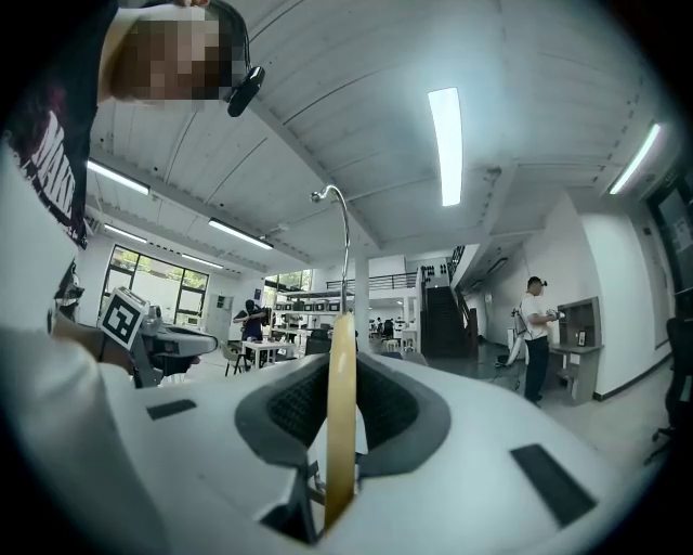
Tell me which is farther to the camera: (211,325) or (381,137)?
(211,325)

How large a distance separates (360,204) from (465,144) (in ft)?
4.86

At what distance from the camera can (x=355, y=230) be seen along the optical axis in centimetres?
289.9

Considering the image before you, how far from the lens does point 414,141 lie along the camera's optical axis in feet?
4.04

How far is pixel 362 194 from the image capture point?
5.607 feet

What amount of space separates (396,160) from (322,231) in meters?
1.81

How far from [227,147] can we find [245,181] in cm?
51.4

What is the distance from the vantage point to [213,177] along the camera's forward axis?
1.56 meters

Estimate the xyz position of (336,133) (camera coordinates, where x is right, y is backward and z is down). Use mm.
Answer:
(-92, -1228, -1300)

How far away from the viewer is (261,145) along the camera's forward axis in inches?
50.44

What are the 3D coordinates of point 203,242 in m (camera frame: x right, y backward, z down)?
(-3.532, -3.225, -0.805)

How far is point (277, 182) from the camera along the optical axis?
178.9 cm

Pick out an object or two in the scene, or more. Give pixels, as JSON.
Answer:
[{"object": "hanger", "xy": [341, 455]}]

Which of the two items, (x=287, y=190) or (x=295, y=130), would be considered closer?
(x=295, y=130)

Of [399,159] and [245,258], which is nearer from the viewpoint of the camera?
[399,159]

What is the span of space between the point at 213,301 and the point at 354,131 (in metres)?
6.06

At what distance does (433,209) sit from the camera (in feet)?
7.13

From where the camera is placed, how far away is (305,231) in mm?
2962
